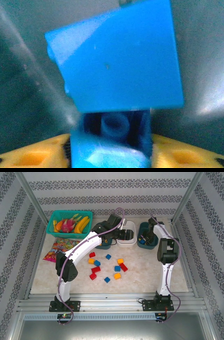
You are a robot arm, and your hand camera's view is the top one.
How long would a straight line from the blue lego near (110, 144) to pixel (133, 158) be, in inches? around 0.4in
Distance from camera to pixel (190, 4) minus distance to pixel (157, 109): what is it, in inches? around -1.1in
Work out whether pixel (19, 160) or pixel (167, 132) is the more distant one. pixel (167, 132)
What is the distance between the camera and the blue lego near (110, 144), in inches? around 2.7in
